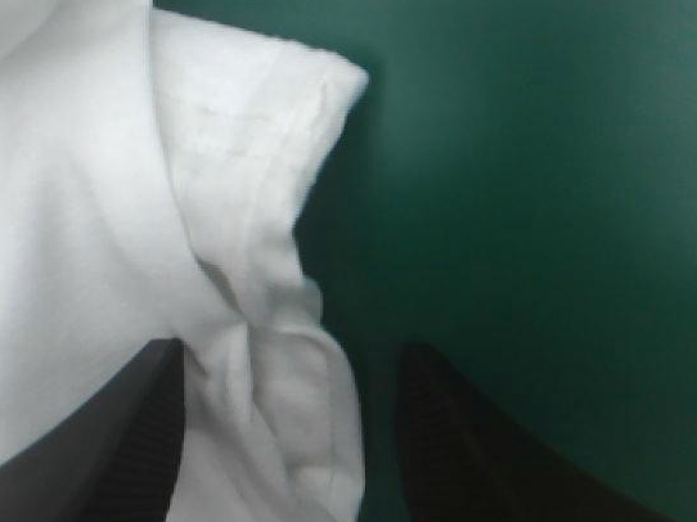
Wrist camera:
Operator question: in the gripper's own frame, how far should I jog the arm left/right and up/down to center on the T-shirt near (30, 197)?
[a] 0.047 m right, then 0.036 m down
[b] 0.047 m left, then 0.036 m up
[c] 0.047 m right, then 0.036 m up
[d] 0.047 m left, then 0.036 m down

[b] 0.047 m left, then 0.036 m up

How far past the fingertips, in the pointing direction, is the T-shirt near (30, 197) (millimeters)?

6 mm

